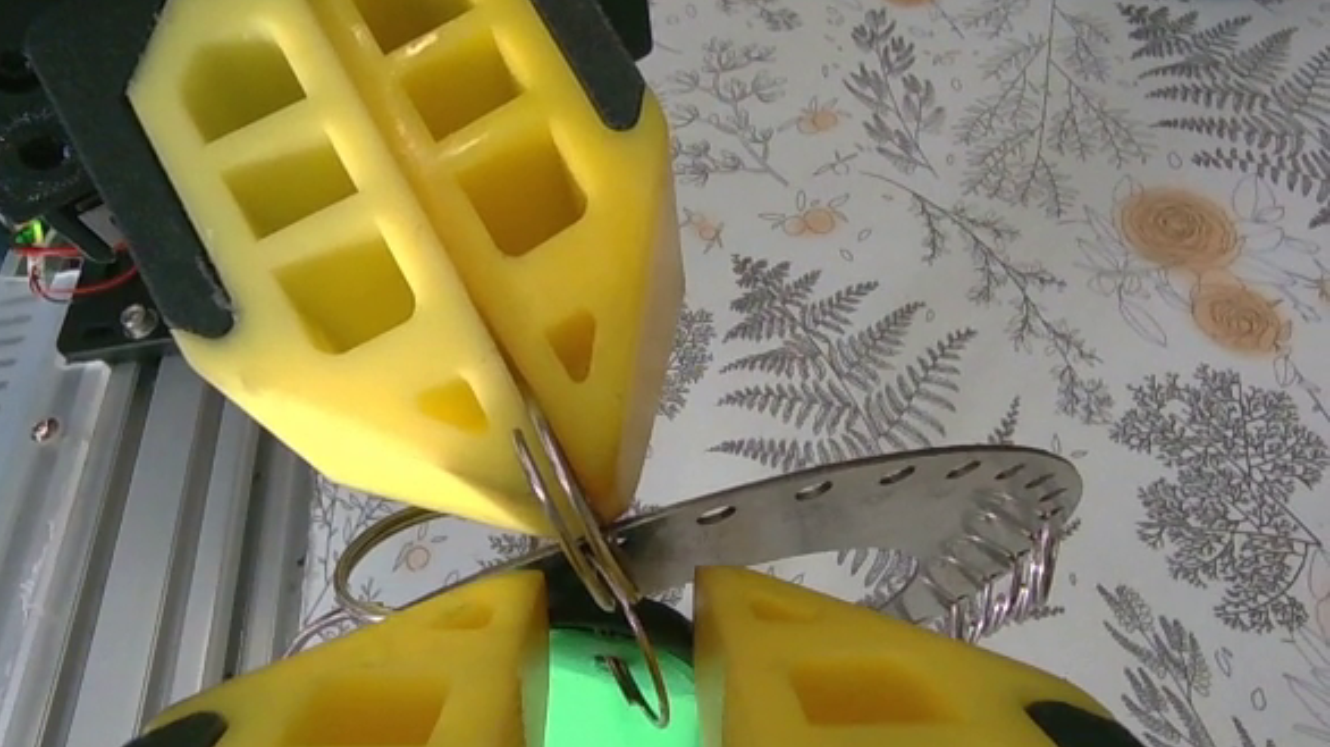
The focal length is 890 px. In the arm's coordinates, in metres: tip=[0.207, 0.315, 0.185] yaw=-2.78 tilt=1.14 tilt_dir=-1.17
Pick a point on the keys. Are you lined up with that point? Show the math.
Keys: at (609, 739)
Spot straight below the gripper: (622, 615)
Gap right in the picture ~ -0.004 m
Gap up in the picture ~ -0.007 m
Picture right, in the arm's axes = (cos(yaw), sin(yaw)) = (cos(-2.78), sin(-2.78)) = (-0.935, -0.354)
Picture up, in the arm's axes = (-sin(yaw), cos(yaw)) = (0.354, -0.935)
Move = gap right * picture right + gap up * picture up = -0.004 * (-0.935, -0.354) + (-0.007) * (0.354, -0.935) = (0.001, 0.008) m
Goal = tip + move = (0.207, 0.315) + (0.001, 0.008) = (0.208, 0.323) m
Length of the move = sqrt(0.001**2 + 0.008**2) = 0.008 m
Lined up (within 0.02 m)? 0.008 < 0.02, so yes
